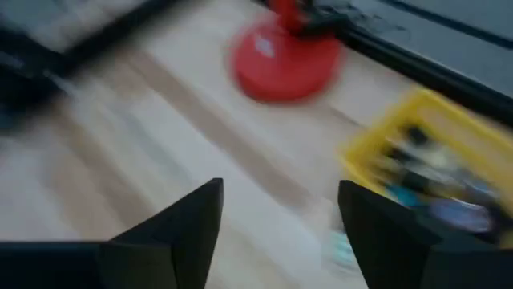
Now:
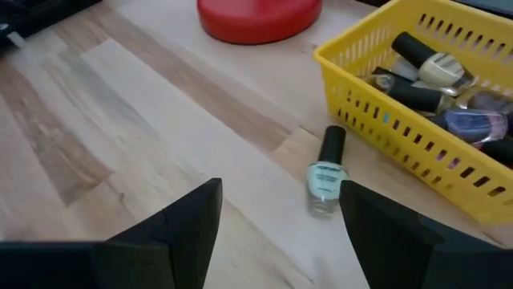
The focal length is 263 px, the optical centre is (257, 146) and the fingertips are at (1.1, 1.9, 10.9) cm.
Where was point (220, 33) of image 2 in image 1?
[253, 93]
